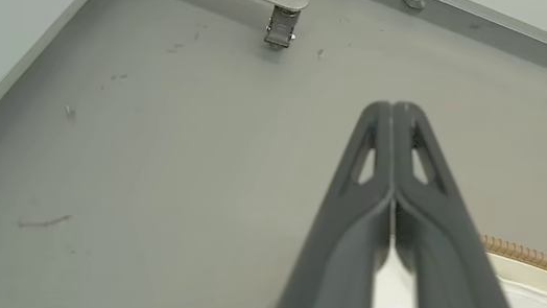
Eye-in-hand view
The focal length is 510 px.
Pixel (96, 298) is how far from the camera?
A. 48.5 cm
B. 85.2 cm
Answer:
A.
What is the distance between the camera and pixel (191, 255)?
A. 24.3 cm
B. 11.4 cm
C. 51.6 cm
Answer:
C.
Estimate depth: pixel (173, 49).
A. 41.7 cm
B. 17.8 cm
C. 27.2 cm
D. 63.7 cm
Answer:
D.
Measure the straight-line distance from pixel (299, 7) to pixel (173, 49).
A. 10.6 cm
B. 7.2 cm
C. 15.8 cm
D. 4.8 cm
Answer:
C.
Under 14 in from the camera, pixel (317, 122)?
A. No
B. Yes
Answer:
A.
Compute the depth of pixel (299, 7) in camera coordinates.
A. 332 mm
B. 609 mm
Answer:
B.
